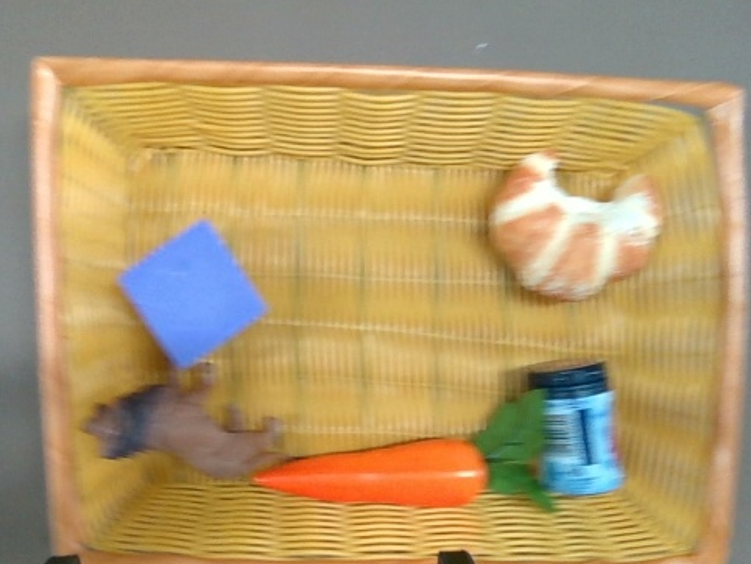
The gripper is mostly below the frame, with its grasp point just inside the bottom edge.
Looking at the image, is the yellow basket at 385,83 situated on the gripper's left or right? Answer: right
Camera-to-yellow basket at 385,83 range? Answer: 0.326 meters
Which vertical way does the arm shift, in its camera's picture, to aim straight at the yellow basket at 385,83? Answer: up
